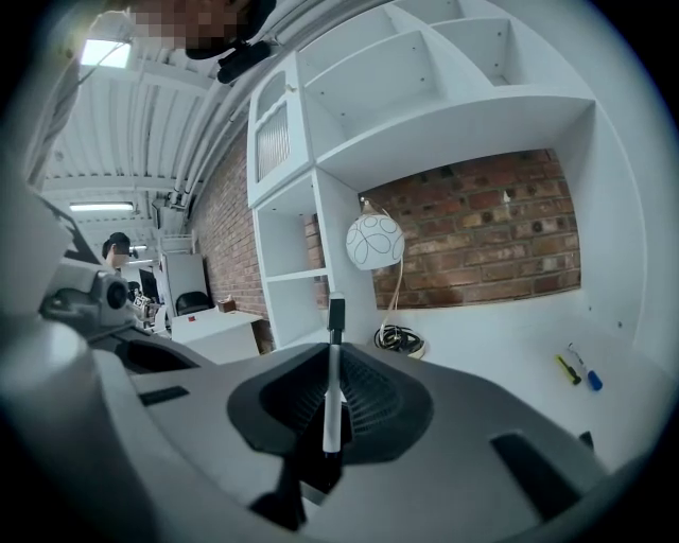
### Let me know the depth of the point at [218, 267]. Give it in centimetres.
165.2

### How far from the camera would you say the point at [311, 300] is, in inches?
25.4

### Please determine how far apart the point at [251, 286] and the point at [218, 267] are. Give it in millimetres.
891

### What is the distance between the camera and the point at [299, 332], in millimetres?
573

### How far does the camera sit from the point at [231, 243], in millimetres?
1341

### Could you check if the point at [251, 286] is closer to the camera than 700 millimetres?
No.

